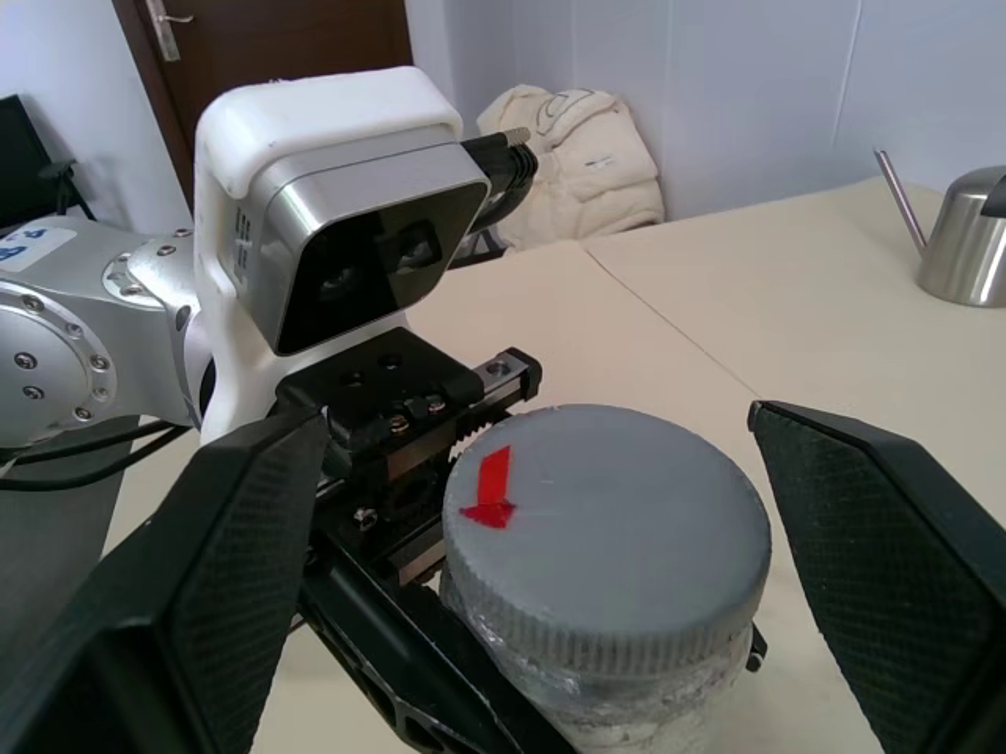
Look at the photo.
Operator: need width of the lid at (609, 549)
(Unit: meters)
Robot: 0.046 m
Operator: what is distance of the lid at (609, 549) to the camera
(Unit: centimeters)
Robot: 8.1 cm
